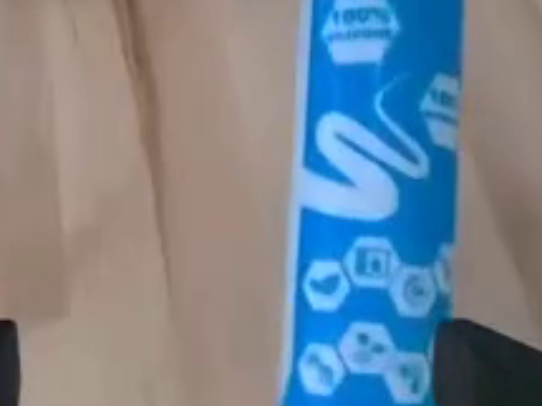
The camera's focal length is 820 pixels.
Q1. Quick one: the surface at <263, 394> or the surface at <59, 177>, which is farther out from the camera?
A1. The surface at <59, 177>.

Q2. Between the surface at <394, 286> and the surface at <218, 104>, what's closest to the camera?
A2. The surface at <394, 286>.

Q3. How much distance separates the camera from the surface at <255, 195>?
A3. 36.1 cm.

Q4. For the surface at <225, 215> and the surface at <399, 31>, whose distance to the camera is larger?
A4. The surface at <225, 215>.

